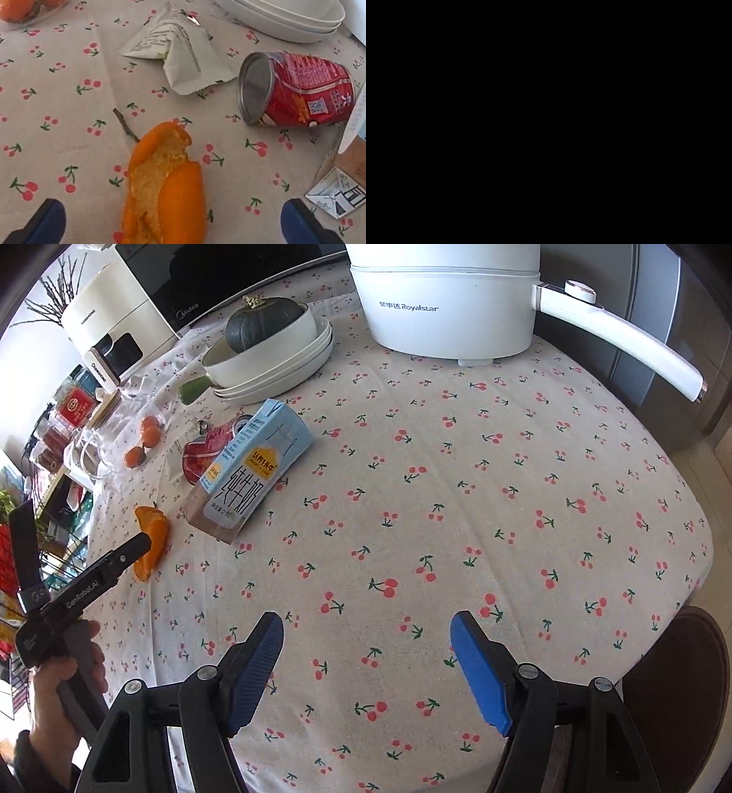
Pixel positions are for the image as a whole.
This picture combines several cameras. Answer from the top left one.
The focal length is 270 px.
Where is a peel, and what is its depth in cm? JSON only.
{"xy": [166, 199], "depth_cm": 13.2}
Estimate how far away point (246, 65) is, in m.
0.19
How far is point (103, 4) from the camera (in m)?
0.25
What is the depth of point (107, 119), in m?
0.17
